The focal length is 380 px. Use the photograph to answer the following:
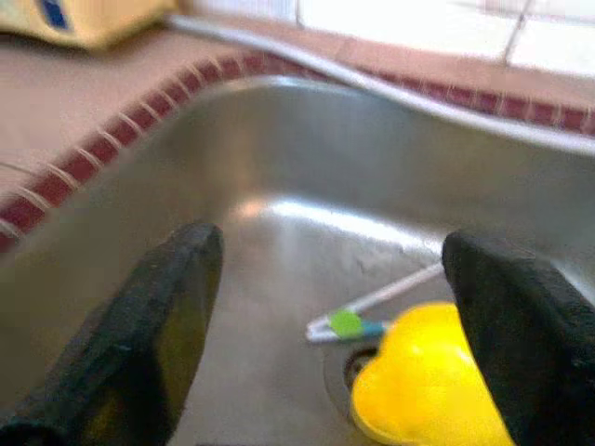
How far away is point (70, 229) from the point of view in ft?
0.654

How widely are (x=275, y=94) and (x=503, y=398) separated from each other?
26.4 centimetres

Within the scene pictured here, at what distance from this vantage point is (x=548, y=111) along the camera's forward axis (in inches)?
10.19

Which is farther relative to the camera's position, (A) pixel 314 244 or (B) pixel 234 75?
(A) pixel 314 244

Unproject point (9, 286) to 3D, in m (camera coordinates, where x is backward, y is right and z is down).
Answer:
(-0.174, -0.133, 0.032)

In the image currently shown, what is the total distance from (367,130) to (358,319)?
15.4cm

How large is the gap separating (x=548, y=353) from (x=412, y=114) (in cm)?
23.1

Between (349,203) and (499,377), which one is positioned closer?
(499,377)

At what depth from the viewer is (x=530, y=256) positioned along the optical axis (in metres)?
0.074

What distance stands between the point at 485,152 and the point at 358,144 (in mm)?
93

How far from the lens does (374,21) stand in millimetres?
319

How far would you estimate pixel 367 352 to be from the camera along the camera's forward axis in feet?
0.962

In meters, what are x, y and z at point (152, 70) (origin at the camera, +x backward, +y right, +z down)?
(-0.272, -0.105, -0.109)

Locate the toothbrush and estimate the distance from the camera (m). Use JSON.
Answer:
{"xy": [347, 324], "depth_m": 0.307}

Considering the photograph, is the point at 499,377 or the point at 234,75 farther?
the point at 234,75

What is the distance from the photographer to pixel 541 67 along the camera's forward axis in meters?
0.300

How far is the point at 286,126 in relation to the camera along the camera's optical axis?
12.11 inches

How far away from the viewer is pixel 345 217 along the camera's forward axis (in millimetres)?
351
